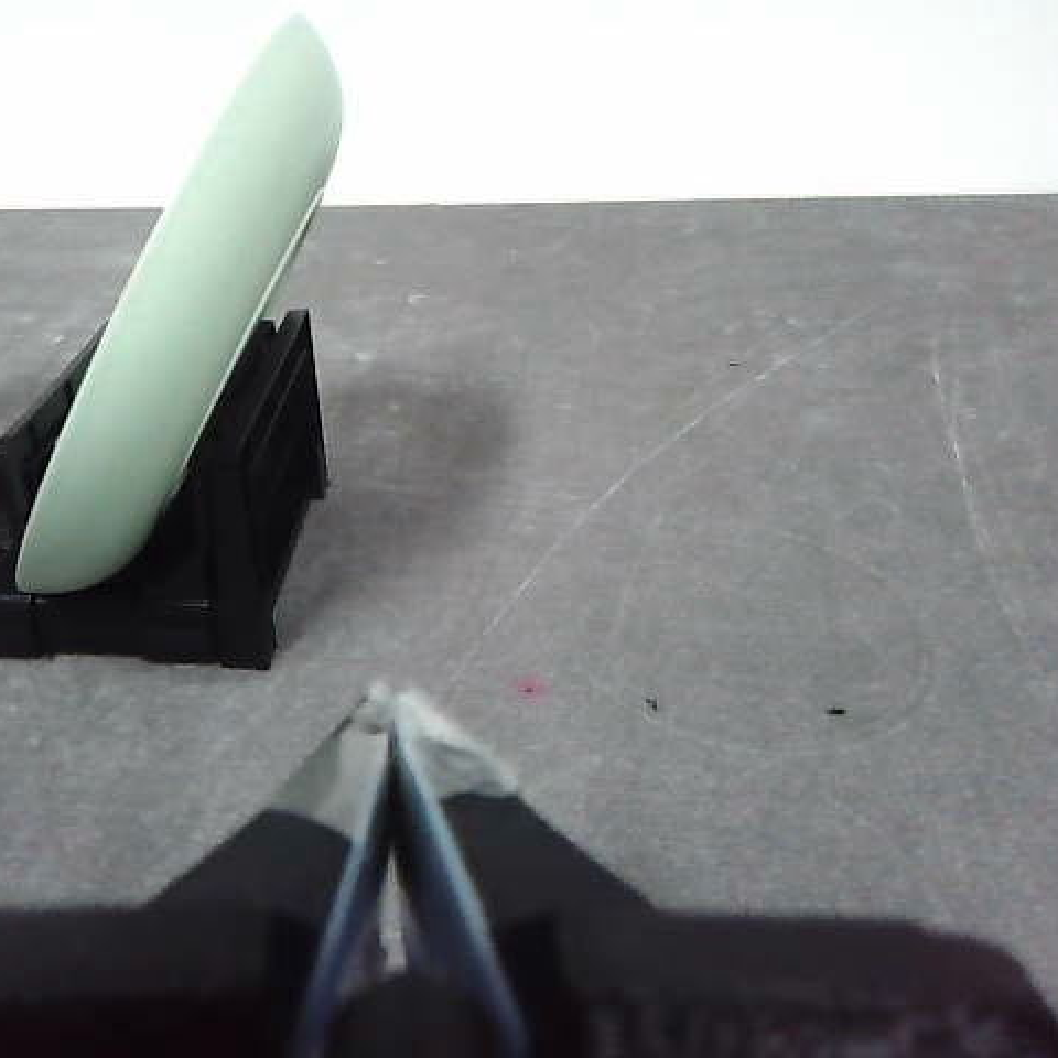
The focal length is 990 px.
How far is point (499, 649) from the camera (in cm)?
32.3
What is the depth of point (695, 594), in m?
0.341
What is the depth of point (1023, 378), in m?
0.457
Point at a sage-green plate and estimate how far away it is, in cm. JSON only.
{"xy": [217, 254], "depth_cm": 23.8}
